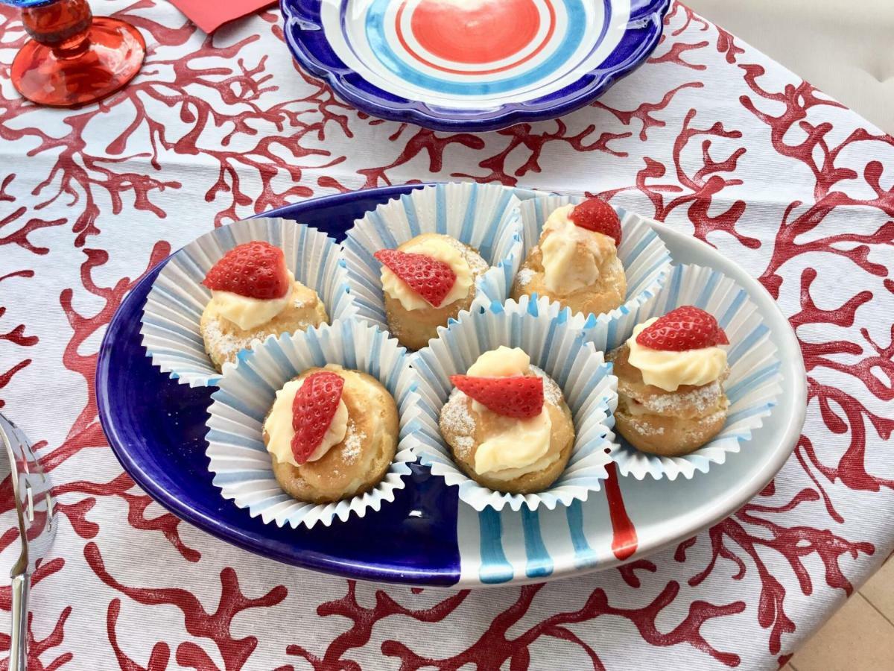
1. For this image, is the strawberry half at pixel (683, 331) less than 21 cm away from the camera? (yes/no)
no
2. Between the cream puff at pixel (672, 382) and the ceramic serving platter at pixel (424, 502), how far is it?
11.2 cm
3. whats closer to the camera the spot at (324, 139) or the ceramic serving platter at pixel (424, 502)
the ceramic serving platter at pixel (424, 502)
